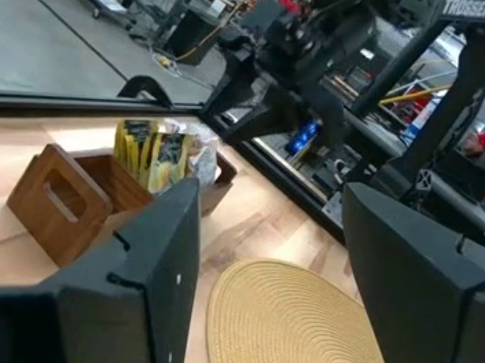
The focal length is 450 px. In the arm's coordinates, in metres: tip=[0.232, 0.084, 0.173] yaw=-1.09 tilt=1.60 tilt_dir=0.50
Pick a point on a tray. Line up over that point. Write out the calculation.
Tray: pixel (91, 194)
Spot straight below the gripper: below the image
Offset right in the image ~ -0.039 m
Offset up in the image ~ 0.197 m
Image right, in the arm's axes = (cos(yaw), sin(yaw)) = (cos(-1.09), sin(-1.09)) = (0.462, -0.887)
Image up, in the arm's axes = (-sin(yaw), cos(yaw)) = (0.887, 0.462)
Move = offset right * image right + offset up * image up = -0.039 * (0.462, -0.887) + 0.197 * (0.887, 0.462) = (0.157, 0.126) m
New position = tip + move = (0.232, 0.084) + (0.157, 0.126) = (0.389, 0.210) m
Length of the move = sqrt(0.157**2 + 0.126**2) = 0.201 m
Lined up to begin with (within 0.02 m)? 0.201 >= 0.02, so no
